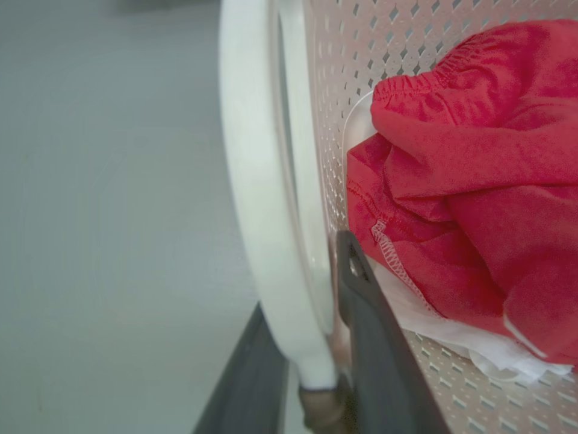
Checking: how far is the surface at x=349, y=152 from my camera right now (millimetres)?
Around 165mm.
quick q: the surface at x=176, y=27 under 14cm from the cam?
no
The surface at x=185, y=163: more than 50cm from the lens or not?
no
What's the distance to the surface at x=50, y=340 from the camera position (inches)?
8in, roughly.
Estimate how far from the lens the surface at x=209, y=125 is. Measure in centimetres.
Approximately 23cm.
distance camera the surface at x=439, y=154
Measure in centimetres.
12cm, roughly.
